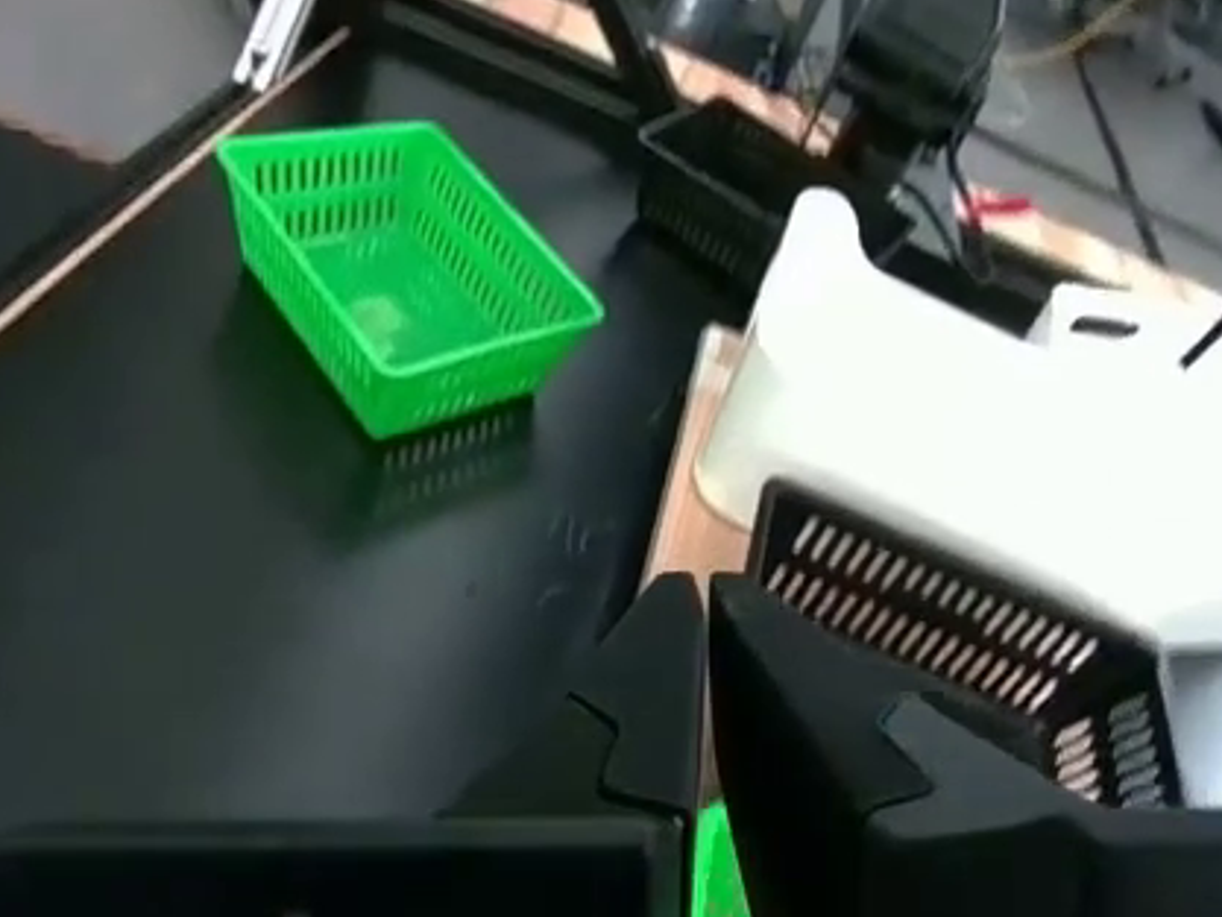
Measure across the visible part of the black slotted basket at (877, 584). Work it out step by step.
Real span ≈ 15.4 cm
Opposite edges: (753, 539), (1170, 748)
Apparent span = √((1170 − 753)² + (748 − 539)²) = 466 px
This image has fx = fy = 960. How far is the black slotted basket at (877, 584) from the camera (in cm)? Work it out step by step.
Distance from the camera = focal length × real span ÷ apparent span = 960 × 15.4 ÷ 466 = 31.7 cm
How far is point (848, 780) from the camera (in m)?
0.065
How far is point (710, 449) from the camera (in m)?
0.380
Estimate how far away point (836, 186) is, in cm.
64.8
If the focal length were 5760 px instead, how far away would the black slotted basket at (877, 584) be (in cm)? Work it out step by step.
Distance from the camera = focal length × real span ÷ apparent span = 5760 × 15.4 ÷ 466 = 190.4 cm
